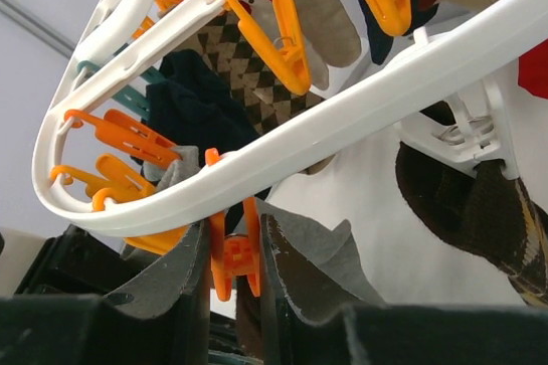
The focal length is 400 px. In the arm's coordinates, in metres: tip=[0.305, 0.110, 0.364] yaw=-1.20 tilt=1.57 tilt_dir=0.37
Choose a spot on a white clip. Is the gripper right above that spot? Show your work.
White clip: pixel (466, 144)
Going straight down, the gripper lands at: (238, 221)
Offset right in the picture: about 0.080 m
Offset up in the picture: about 0.028 m
Picture right, in the arm's axes = (cos(yaw), sin(yaw)) = (cos(-1.20), sin(-1.20)) = (0.362, -0.932)
Picture up, in the arm's axes = (-sin(yaw), cos(yaw)) = (0.932, 0.362)
Move = offset right * picture right + offset up * picture up = 0.080 * (0.362, -0.932) + 0.028 * (0.932, 0.362) = (0.055, -0.064) m
Goal = tip + move = (0.305, 0.110) + (0.055, -0.064) = (0.360, 0.046) m
Distance to move = sqrt(0.055^2 + (-0.064)^2) = 0.084 m
Lined up (within 0.02 m)? 0.084 >= 0.02, so no
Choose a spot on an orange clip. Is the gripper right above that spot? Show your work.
Orange clip: pixel (287, 61)
Going straight down, the gripper lands at: (238, 221)
Offset right in the picture: about 0.017 m
Offset up in the picture: about 0.109 m
Picture right, in the arm's axes = (cos(yaw), sin(yaw)) = (cos(-1.20), sin(-1.20)) = (0.362, -0.932)
Picture up, in the arm's axes = (-sin(yaw), cos(yaw)) = (0.932, 0.362)
Move = offset right * picture right + offset up * picture up = 0.017 * (0.362, -0.932) + 0.109 * (0.932, 0.362) = (0.108, 0.024) m
Goal = tip + move = (0.305, 0.110) + (0.108, 0.024) = (0.413, 0.134) m
Distance to move = sqrt(0.108^2 + 0.024^2) = 0.111 m
Lined up (within 0.02 m)? 0.111 >= 0.02, so no
